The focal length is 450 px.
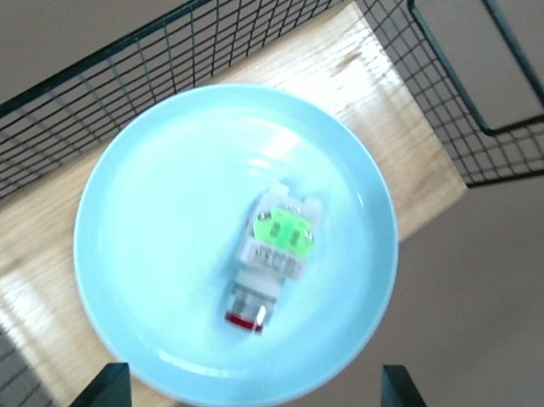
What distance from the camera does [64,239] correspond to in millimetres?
258

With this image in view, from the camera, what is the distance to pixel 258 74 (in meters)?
0.285

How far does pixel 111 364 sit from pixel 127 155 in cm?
13.7

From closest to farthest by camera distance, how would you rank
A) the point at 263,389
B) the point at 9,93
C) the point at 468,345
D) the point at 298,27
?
the point at 263,389
the point at 298,27
the point at 9,93
the point at 468,345

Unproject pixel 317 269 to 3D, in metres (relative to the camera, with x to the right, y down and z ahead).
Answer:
(0.029, 0.042, 0.280)

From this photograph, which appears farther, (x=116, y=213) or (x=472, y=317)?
(x=472, y=317)

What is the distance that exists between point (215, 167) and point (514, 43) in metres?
0.170

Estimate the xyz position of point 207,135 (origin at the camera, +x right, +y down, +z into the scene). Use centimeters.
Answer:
(-3.8, -4.0, 26.9)

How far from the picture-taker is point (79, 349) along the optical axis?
0.835ft

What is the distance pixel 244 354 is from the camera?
0.263 metres

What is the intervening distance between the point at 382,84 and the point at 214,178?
0.129m

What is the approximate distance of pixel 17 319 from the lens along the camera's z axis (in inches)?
9.86

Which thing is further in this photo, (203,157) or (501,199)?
(501,199)

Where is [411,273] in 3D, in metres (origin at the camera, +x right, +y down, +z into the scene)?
(0.145, 0.073, 0.461)

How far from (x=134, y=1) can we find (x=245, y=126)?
0.796 feet

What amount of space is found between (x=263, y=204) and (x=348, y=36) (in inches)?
5.09

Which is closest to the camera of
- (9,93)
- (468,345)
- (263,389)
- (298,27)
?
(263,389)

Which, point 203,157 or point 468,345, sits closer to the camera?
point 203,157

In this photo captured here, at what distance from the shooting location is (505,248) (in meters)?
0.482

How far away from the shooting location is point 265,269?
24.5cm

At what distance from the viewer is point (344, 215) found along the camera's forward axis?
0.928 feet

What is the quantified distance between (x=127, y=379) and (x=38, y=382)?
0.148 metres

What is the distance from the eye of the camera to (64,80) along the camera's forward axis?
6.80 inches
